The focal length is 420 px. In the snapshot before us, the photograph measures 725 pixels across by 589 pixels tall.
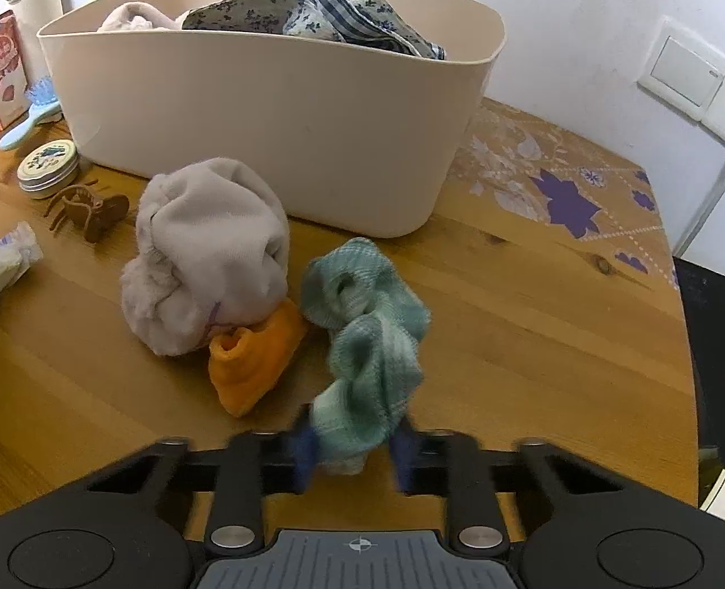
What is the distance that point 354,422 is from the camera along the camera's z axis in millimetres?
111

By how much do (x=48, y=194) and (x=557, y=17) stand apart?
0.472 meters

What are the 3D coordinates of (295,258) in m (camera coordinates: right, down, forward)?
(-0.037, -0.020, 0.229)

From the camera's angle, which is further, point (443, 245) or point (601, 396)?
point (443, 245)

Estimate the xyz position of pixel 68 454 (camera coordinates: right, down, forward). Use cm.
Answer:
(-13.4, 7.0, 14.6)

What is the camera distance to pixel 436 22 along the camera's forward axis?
0.934 feet

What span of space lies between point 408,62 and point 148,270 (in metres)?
0.128

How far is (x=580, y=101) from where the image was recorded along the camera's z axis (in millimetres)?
369

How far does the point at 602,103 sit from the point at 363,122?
341 millimetres

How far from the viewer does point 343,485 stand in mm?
160

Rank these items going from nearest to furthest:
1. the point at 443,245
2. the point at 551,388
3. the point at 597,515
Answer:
the point at 597,515, the point at 551,388, the point at 443,245

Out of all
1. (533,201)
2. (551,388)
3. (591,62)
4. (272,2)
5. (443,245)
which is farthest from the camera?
(591,62)

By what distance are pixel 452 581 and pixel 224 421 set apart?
5.68 inches

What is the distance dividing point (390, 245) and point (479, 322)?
0.069m

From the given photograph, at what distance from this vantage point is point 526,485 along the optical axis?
0.077 m

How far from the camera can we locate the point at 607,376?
21.0cm

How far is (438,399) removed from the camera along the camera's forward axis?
0.623 feet

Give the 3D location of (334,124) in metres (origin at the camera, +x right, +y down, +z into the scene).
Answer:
(-0.012, -0.076, 0.177)

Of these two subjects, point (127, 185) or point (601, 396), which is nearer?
point (601, 396)

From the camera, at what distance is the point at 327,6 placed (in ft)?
0.464

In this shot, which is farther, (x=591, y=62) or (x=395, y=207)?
(x=591, y=62)

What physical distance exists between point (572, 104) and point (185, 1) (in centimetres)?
40.5

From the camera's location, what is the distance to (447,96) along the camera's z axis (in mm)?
160
